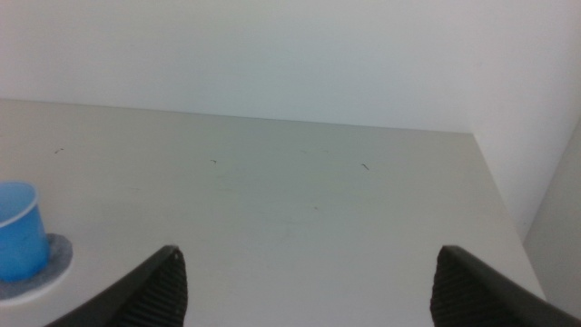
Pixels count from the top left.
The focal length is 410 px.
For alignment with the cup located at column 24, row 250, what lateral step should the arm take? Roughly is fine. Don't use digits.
Left: twenty-five centimetres

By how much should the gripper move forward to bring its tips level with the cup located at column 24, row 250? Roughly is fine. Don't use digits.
Twenty-two centimetres

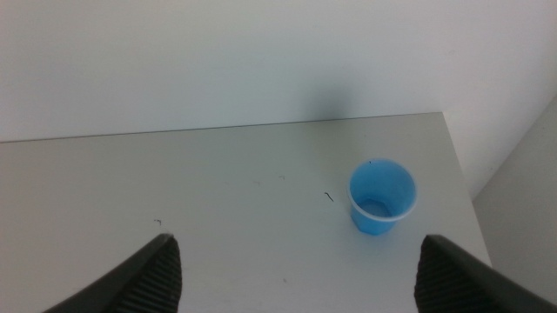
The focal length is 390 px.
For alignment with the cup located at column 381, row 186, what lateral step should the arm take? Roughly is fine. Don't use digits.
Right: eleven centimetres

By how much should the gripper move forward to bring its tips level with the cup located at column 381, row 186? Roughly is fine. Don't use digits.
Thirty-one centimetres

